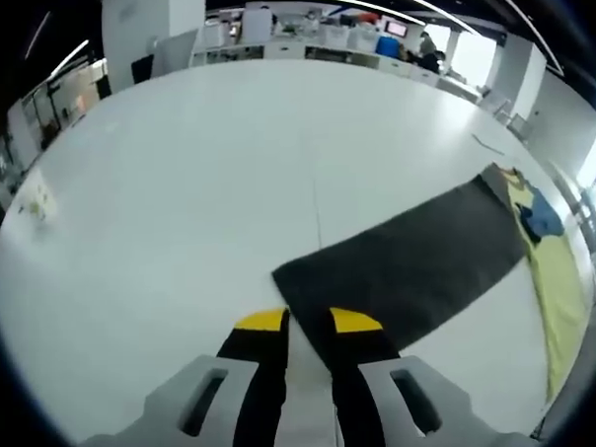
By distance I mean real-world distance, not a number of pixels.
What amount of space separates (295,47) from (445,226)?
2.203 m

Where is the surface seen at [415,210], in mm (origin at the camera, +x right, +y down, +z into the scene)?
(114, -12, 180)

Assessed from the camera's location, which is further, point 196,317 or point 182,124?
point 182,124

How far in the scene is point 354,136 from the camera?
257mm

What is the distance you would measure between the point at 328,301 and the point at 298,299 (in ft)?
0.062

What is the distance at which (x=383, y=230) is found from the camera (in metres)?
0.163

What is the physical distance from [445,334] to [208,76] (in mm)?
764

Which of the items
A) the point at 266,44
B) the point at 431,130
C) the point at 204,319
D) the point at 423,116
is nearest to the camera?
the point at 204,319

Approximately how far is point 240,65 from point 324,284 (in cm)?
78.6

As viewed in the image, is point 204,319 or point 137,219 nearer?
point 204,319

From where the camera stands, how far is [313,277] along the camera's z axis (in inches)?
5.33

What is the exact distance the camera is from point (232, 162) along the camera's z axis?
0.686ft

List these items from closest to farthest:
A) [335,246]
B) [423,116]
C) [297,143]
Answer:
[335,246] → [297,143] → [423,116]

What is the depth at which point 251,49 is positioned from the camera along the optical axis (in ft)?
9.981

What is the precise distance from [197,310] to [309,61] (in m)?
0.878

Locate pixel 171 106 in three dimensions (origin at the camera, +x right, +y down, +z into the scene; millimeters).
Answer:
(-274, -249, 336)

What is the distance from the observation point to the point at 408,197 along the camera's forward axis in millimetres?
191

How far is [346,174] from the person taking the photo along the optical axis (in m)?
0.205

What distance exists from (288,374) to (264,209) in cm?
12.4

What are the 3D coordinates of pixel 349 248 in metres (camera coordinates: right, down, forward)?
(0.038, 0.018, 0.151)

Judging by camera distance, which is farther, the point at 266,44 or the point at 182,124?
the point at 266,44

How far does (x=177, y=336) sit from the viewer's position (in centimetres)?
10.4

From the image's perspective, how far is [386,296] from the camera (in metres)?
0.127
